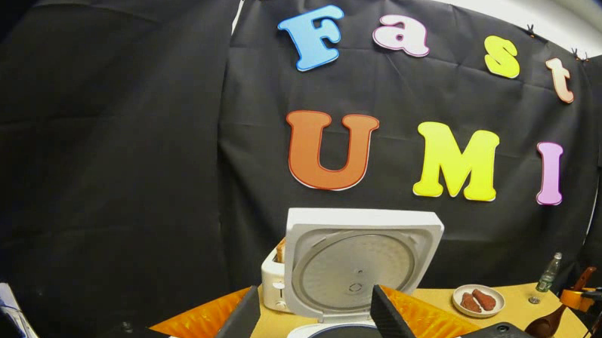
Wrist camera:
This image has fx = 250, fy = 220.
(1) Determine the distance from the surface at column 409, row 220 to the surface at column 234, row 280.
Solution: 87.1 cm
(2) closer one? the surface at column 411, row 104 / the surface at column 132, row 134
Solution: the surface at column 132, row 134
(3) How long would a straight line from the surface at column 351, row 275 to the surface at column 344, row 212 be?
Solution: 11.9 cm
(4) is the surface at column 251, row 170 further away than 50 cm from cam
Solution: yes
(5) Along the viewing direction, how far away is the surface at column 344, row 212?
Solution: 30.9 cm
